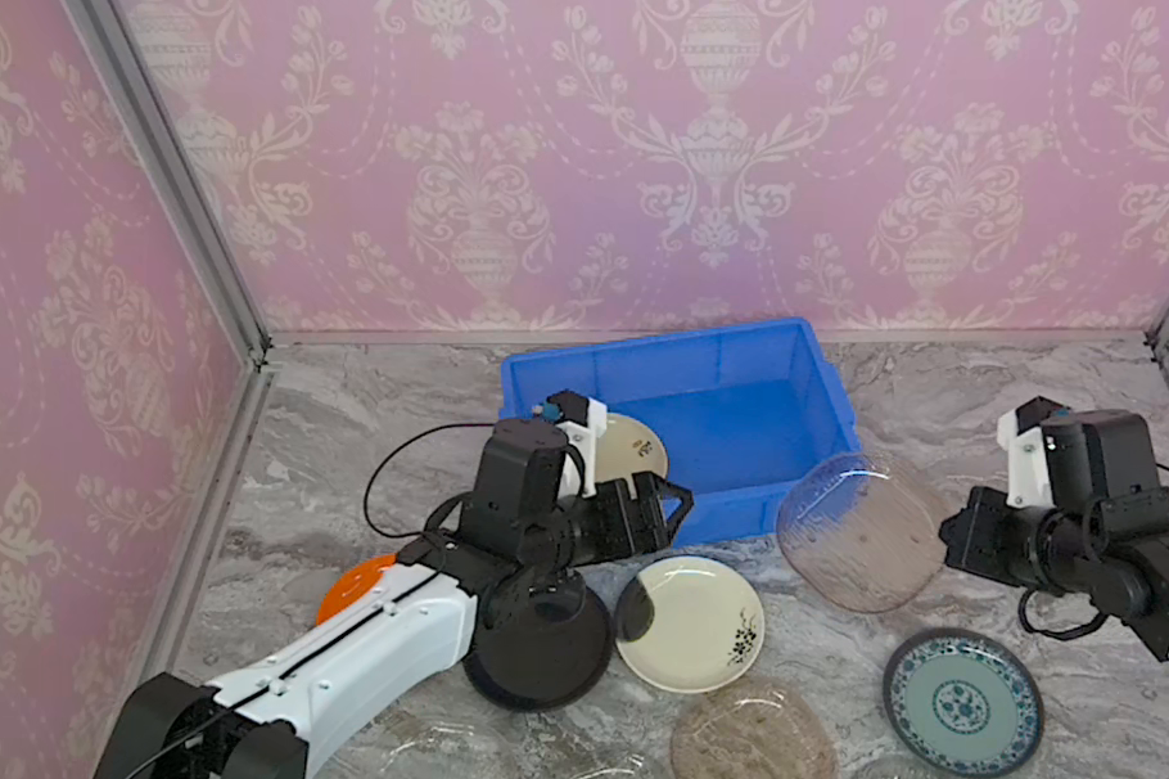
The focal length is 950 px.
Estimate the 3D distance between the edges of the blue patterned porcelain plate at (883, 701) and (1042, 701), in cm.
15.1
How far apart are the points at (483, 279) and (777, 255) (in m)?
0.371
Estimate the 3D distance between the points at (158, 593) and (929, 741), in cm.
83.6
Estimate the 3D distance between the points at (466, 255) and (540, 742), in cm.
59.4
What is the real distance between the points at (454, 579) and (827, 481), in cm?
38.1
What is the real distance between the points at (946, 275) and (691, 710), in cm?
63.7
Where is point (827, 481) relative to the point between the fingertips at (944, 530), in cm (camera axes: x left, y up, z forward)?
9.5, 4.0, 3.9
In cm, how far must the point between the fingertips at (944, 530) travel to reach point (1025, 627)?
13.7
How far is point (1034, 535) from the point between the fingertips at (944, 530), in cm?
14.3
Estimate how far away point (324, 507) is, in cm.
107.8
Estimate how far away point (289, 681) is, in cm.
50.0
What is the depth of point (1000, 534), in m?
0.724
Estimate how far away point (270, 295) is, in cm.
123.7
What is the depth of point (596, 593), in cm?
99.0
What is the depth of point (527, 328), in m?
1.268
